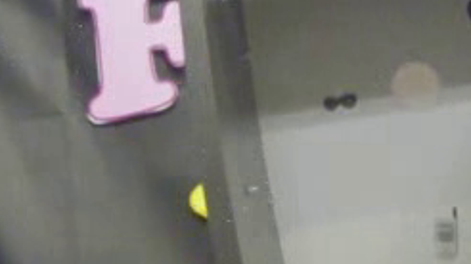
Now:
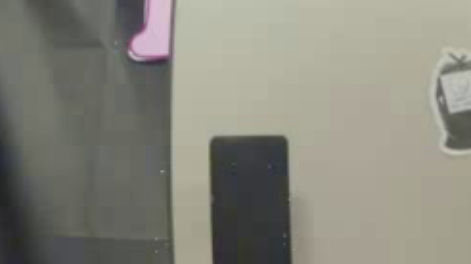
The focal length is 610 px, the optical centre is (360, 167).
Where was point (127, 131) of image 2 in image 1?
[101, 195]
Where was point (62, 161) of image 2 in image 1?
[42, 230]
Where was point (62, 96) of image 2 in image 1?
[30, 166]
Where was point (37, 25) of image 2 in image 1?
out of view
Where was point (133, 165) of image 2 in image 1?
[113, 226]
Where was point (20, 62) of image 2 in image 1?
out of view
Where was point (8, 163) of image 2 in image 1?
out of view
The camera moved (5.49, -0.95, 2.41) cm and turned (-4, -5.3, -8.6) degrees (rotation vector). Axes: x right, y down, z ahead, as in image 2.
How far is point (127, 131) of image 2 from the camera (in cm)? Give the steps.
Same point in image 1: (101, 195)
Lens distortion: too large to triangulate
Depth ≈ 104.3 cm
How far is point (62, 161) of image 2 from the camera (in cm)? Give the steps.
Same point in image 1: (42, 230)
Lens distortion: too large to triangulate
Depth ≈ 101.0 cm
